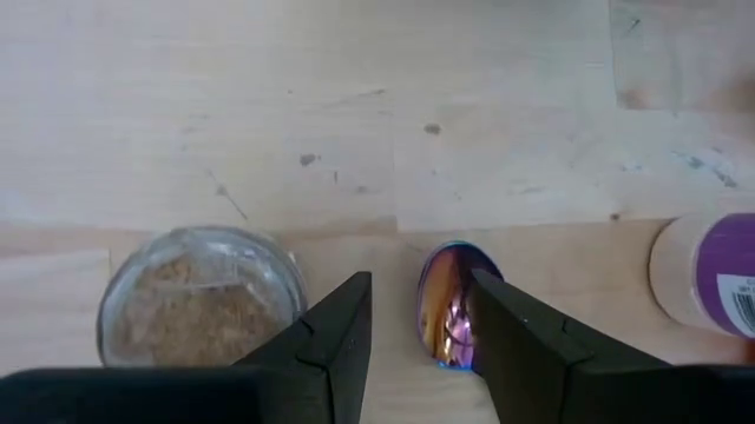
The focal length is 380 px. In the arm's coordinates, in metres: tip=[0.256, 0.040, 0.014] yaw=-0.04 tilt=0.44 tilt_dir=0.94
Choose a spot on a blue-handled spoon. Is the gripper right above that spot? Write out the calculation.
Blue-handled spoon: pixel (446, 309)
Where the gripper would land: (392, 272)
Offset right in the image ≈ 0.011 m
Offset up in the image ≈ -0.010 m
Image right, in the arm's axes = (cos(yaw), sin(yaw)) = (cos(-0.04), sin(-0.04)) = (0.999, -0.040)
Image up, in the arm's axes = (-sin(yaw), cos(yaw)) = (0.040, 0.999)
Move = offset right × image right + offset up × image up = 0.011 × (0.999, -0.040) + (-0.010) × (0.040, 0.999) = (0.011, -0.010) m
New position = tip + move = (0.256, 0.040) + (0.011, -0.010) = (0.267, 0.030) m
Length of the move = √(0.011² + (-0.010)²) = 0.015 m
Lined up (within 0.02 m)? 0.015 < 0.02, so yes
